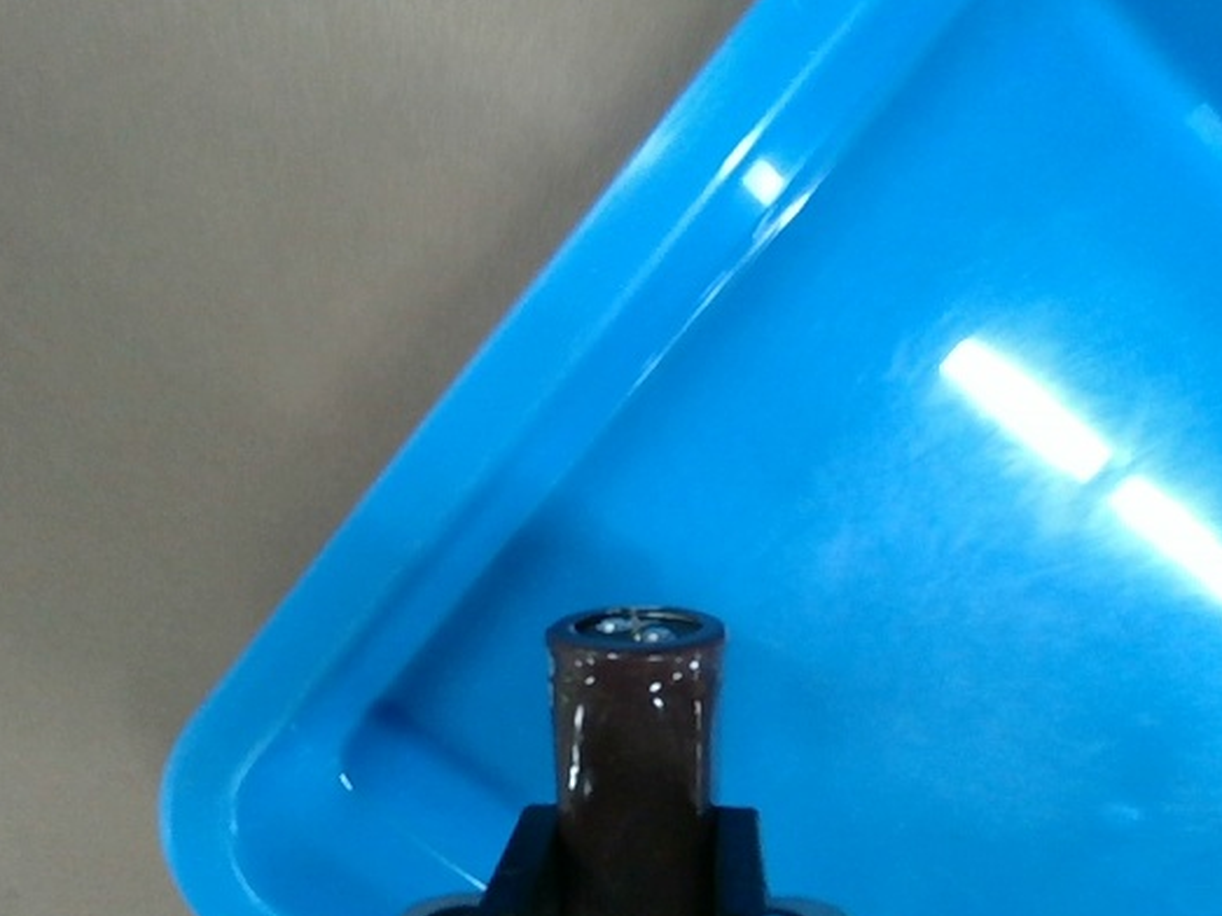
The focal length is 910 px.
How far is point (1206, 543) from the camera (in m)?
0.180
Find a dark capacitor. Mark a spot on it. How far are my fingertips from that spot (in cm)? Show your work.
Where the fingertips would meet: pixel (637, 892), depth: about 16.4 cm
Dark capacitor: pixel (636, 669), depth: about 13.0 cm
Ahead = object depth - fingertip depth = 13.0 - 16.4 = -3.4 cm
Right of the fingertips: about 0.2 cm
Down from the fingertips: about -4.5 cm
Total distance = sqrt(ahead^2 + right^2 + down^2) = sqrt((-3.4)^2 + 0.2^2 + (-4.5)^2) = 5.6 cm
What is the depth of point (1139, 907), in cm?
20.3
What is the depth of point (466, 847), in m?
0.197
